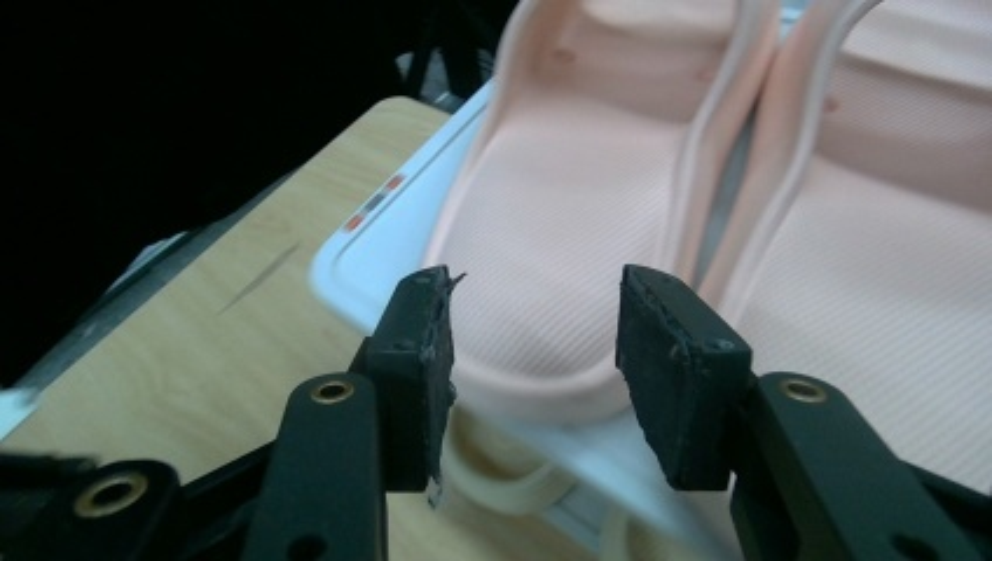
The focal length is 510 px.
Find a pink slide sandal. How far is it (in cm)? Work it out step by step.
Location: (628, 75)
Endpoints: (471, 152), (701, 234)
Span in pixels = √((701 − 471)² + (234 − 152)²) = 244 px
Actual span ≈ 10.4 cm
Depth = focal length × actual span ÷ span in pixels = 510 × 10.4 ÷ 244 = 21.7 cm
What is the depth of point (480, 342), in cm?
17.9
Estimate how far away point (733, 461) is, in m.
0.076
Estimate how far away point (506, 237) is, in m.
0.204
